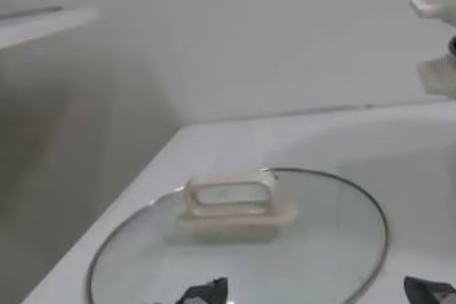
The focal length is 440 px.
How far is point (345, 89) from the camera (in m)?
0.720
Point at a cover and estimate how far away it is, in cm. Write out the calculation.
Location: (238, 247)
Edges: (88, 266), (388, 237)
Size in the image = sqrt((388 - 88)^2 + (266 - 237)^2) = 301 px
Actual size: about 28.6 cm
Distance = focal length * actual size / size in the image = 440 * 28.6 / 301 = 41.8 cm
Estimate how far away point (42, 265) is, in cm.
94.6
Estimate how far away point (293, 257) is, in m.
0.395
